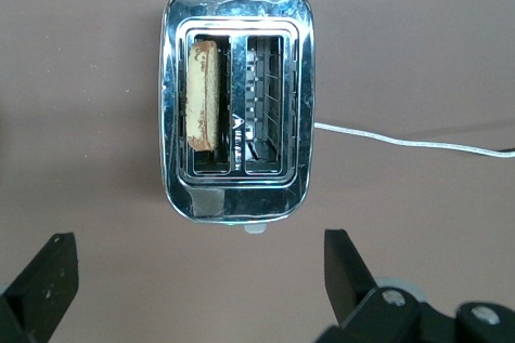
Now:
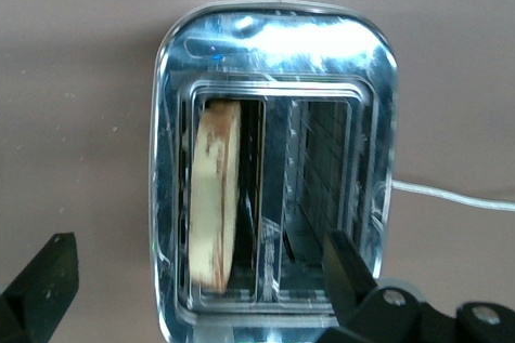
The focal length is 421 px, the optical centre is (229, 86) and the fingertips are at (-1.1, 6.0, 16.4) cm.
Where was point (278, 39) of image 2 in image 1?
out of view
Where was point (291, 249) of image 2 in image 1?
[255, 153]
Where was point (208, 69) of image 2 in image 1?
[196, 17]
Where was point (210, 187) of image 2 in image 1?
[199, 76]
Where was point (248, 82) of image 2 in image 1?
[221, 25]
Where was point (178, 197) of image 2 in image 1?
[178, 101]
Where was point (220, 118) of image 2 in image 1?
[203, 43]
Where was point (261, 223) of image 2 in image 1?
[231, 118]
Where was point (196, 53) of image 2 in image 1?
[188, 6]
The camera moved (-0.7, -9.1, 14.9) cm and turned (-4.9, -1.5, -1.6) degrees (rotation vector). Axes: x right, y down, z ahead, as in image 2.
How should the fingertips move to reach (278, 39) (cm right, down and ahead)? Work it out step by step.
Same point in image 1: out of view, so can't triangulate
Depth ≈ 24.4 cm
Right of the camera = (x - centre x) * depth / focal length = (278 - 229) * 24.4 / 421 = 2.8 cm
Down from the camera = (y - centre y) * depth / focal length = (39 - 86) * 24.4 / 421 = -2.7 cm
Offset = (right, down, depth) - fingertips = (2.8, -2.7, 24.4) - (-1.1, 6.0, 16.4) = (3.9, -8.7, 8.0) cm
Between the fingers? no
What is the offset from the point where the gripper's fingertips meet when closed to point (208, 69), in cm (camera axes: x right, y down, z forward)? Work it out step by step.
Same point in image 1: (196, 17)
Lens distortion: small
Without the rotation = (196, 17) rotated by (4.9, 1.5, 1.6) degrees = (209, -21)
Shift in y = -21 - 69 = -90 px
Pixels from centre = -21 - 86 = -107 px
Depth = (focal length * move down - pixels from centre * move ahead) / shift = (421 * (-9.1) - (-107) * 14.9) / (-90) = (-3831.1 - (-1594.3)) / (-90) = -2236.8 / (-90) = 24.9 cm
Right of the camera = (x - centre x) * depth / focal length = (208 - 229) * 24.9 / 421 = -1.2 cm
Down from the camera = (y - centre y) * depth / focal length = (69 - 86) * 24.9 / 421 = -1.0 cm
Offset = (right, down, depth) - fingertips = (-1.2, -1.0, 24.9) - (-1.1, 6.0, 16.4) = (-0.1, -7.0, 8.5) cm
Between the fingers? no
